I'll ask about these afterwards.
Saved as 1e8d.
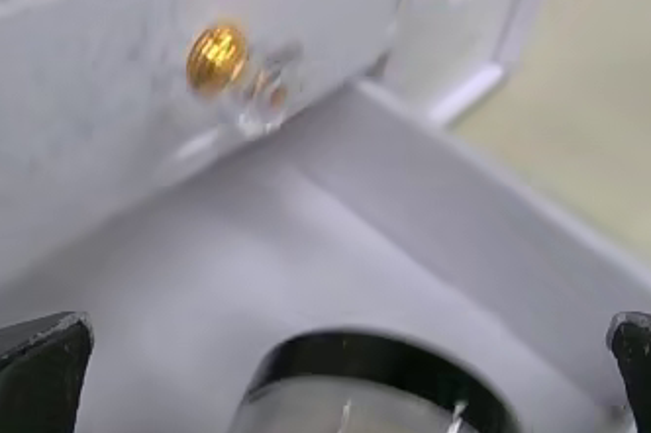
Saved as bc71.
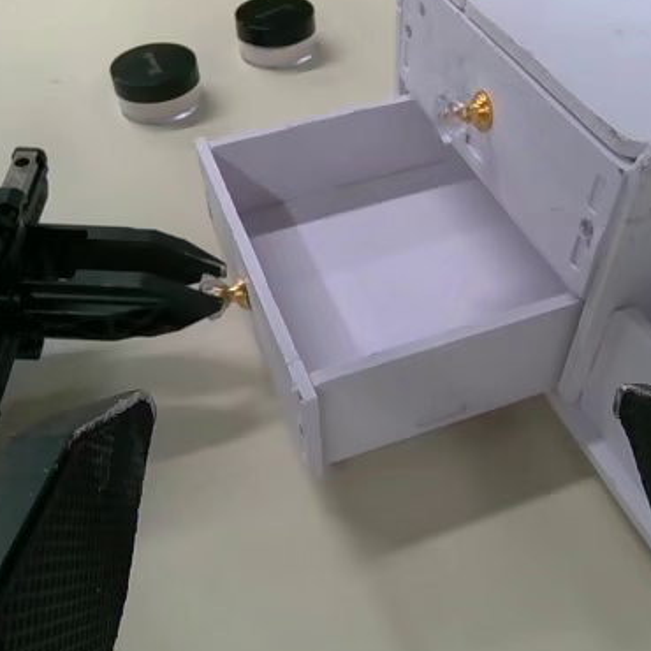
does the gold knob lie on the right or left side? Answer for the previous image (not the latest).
left
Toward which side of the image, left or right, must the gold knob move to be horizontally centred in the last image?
left
